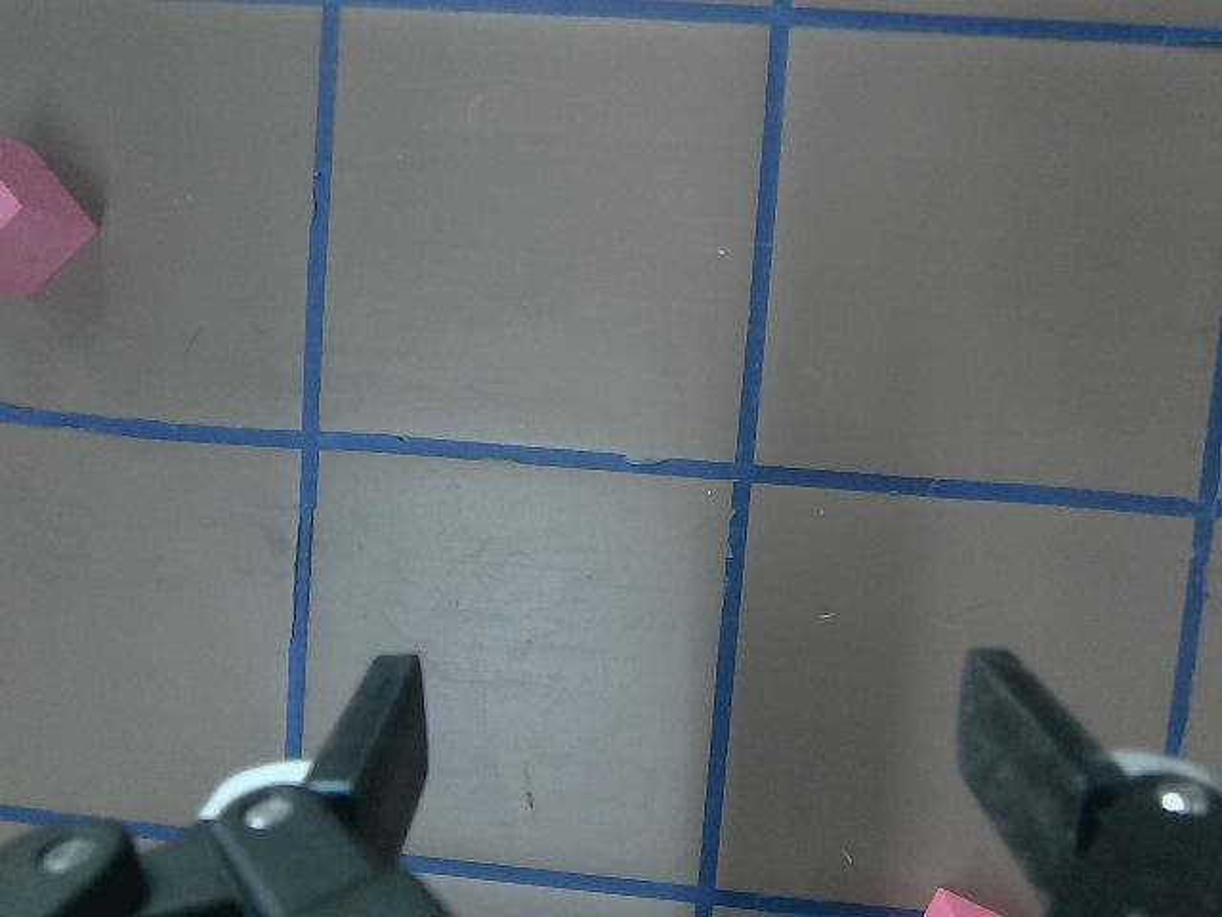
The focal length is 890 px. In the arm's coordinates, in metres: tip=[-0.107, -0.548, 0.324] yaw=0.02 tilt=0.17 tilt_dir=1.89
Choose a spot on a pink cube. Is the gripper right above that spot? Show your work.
Pink cube: at (29, 218)
Going straight down, the gripper lands at: (692, 500)
Gap right in the picture ≈ -0.328 m
Gap up in the picture ≈ 0.148 m
Picture right, in the arm's axes = (cos(yaw), sin(yaw)) = (cos(0.02), sin(0.02)) = (1.000, 0.020)
Picture up, in the arm's axes = (-sin(yaw), cos(yaw)) = (-0.020, 1.000)
Move = gap right × picture right + gap up × picture up = -0.328 × (1.000, 0.020) + 0.148 × (-0.020, 1.000) = (-0.331, 0.141) m
New position = tip + move = (-0.107, -0.548) + (-0.331, 0.141) = (-0.438, -0.407) m
Distance to move = √((-0.331)² + 0.141²) = 0.360 m
Lined up (within 0.02 m)? 0.360 ≥ 0.02, so no
